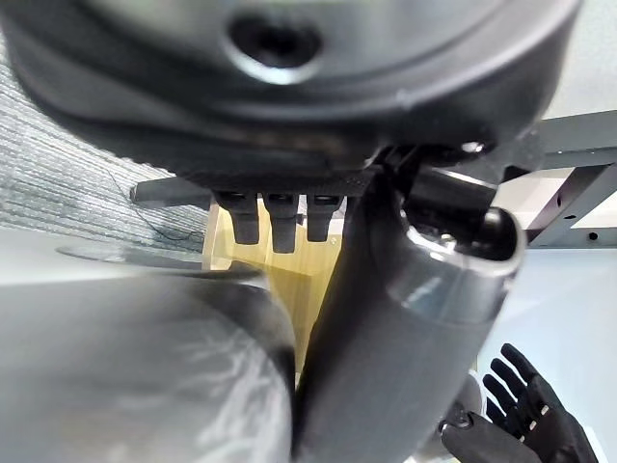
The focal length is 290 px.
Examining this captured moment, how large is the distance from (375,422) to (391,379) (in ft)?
0.06

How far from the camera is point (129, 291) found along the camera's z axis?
0.09 metres

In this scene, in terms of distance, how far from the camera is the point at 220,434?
0.07m

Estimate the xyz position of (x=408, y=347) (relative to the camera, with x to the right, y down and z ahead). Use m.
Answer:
(0.018, 0.022, 0.061)

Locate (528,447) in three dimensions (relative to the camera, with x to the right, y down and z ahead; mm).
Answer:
(186, 184, 262)

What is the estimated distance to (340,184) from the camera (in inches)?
3.55

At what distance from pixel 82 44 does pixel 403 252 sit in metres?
0.06

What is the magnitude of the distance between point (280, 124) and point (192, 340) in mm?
61

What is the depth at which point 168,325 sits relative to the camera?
0.262ft

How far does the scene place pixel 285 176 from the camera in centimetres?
7.8

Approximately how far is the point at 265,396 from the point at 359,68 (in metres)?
0.08

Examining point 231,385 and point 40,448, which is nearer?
point 40,448

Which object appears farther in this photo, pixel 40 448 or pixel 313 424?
pixel 313 424

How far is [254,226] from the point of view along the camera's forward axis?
0.560 ft

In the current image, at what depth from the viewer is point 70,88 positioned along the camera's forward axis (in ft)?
0.16

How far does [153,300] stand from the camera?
86 millimetres

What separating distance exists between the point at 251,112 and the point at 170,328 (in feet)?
0.20

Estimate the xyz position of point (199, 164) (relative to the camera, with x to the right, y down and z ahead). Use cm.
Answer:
(-2.7, -1.7, 6.5)

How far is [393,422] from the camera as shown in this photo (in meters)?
0.07

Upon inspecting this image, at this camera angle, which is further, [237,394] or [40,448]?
[237,394]

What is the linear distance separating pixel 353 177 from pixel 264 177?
0.03 meters
